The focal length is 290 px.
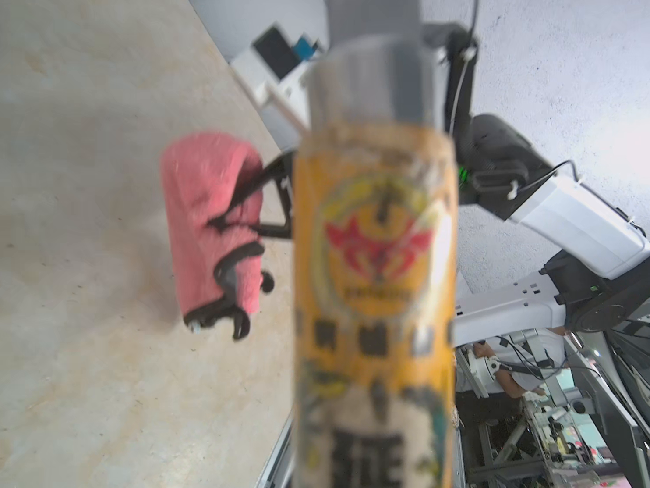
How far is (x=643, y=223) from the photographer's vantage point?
522mm

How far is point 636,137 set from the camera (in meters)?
0.48

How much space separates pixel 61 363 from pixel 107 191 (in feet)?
0.50

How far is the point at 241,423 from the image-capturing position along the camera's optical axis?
0.32 metres

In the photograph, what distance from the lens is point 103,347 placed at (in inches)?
9.94

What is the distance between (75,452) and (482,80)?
709 mm

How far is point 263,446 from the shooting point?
32.6cm

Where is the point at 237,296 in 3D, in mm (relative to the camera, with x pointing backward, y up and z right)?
(-232, -38, -65)

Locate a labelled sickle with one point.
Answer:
[375,259]

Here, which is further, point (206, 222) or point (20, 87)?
point (20, 87)

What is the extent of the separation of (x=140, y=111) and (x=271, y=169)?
0.860ft

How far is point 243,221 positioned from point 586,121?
642mm

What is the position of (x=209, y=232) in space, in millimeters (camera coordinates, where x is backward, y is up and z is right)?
(-217, 7, -79)

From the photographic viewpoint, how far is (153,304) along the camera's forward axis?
0.979 feet

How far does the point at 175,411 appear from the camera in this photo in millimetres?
273

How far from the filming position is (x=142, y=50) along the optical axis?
0.43m

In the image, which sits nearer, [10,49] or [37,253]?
[37,253]

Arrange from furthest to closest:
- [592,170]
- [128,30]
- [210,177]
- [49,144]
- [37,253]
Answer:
[592,170] > [128,30] > [49,144] > [37,253] > [210,177]
